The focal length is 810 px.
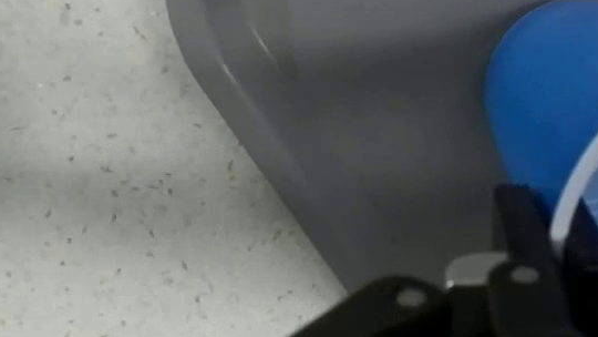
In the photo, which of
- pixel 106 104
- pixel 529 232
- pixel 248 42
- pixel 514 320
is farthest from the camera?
pixel 106 104

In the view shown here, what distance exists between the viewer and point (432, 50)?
0.261 metres

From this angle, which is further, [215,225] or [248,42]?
[215,225]

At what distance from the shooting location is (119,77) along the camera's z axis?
285 millimetres

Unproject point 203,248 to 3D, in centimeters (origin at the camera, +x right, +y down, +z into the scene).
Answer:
(-3.5, 3.0, 30.8)

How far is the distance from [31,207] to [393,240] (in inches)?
5.27

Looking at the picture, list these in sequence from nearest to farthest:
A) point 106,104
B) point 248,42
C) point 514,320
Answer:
point 514,320 → point 248,42 → point 106,104

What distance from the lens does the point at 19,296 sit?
0.329 m

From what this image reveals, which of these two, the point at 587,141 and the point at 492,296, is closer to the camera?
the point at 492,296

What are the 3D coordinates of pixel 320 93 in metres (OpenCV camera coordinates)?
(0.008, -0.025, 0.273)

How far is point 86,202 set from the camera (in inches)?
12.09

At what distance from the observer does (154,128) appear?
0.291 metres

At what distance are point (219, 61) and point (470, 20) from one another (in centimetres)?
8.1

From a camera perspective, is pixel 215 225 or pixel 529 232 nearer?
pixel 529 232

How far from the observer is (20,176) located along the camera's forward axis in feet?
1.006

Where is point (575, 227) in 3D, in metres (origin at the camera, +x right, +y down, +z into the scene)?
(0.050, 0.011, 0.143)

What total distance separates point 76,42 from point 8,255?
0.302 ft

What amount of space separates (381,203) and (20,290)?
14.6cm

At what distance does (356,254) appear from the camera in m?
0.282

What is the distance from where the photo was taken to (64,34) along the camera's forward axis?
0.282 m

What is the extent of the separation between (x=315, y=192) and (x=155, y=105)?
0.209 feet

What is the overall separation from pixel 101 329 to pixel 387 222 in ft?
0.407

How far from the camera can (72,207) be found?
30.9 centimetres
